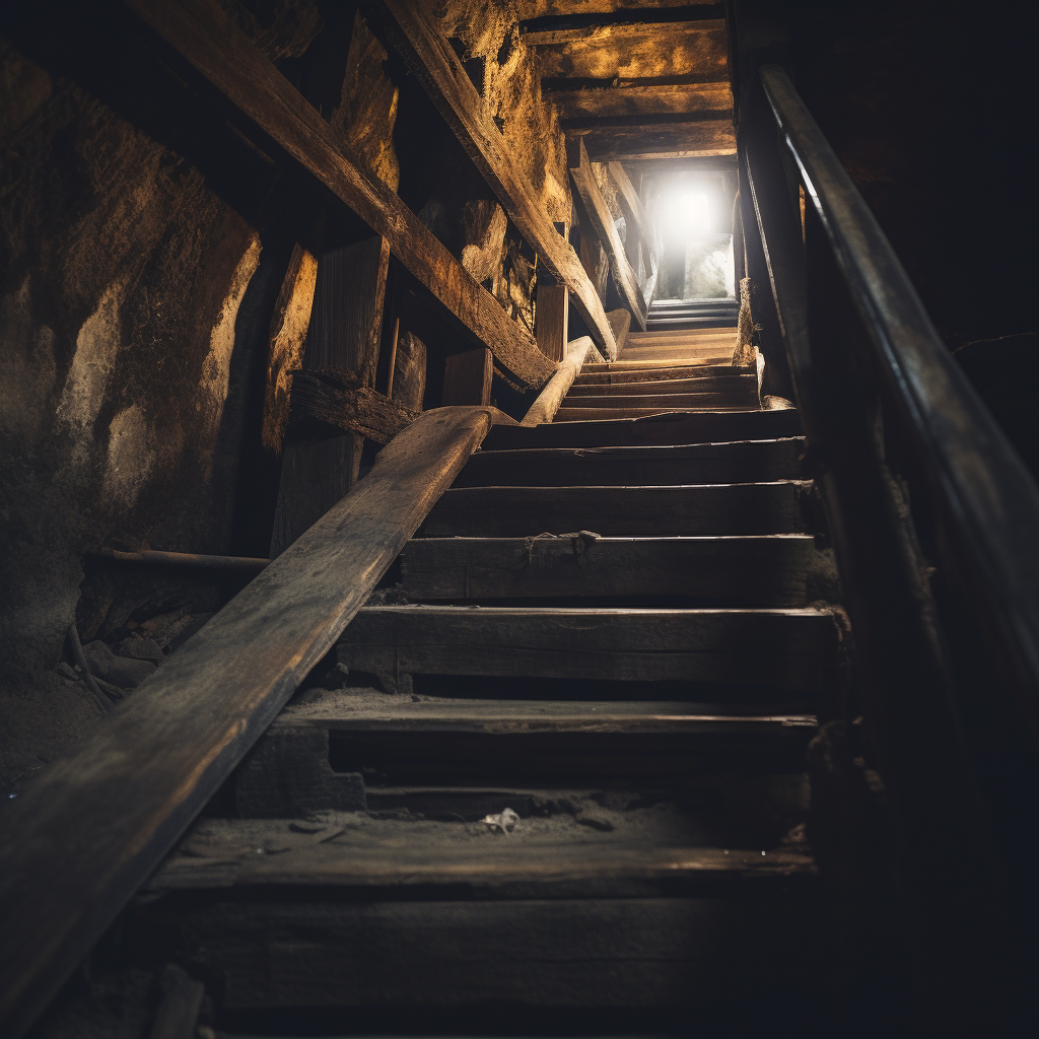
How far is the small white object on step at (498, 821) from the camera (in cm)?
120.6
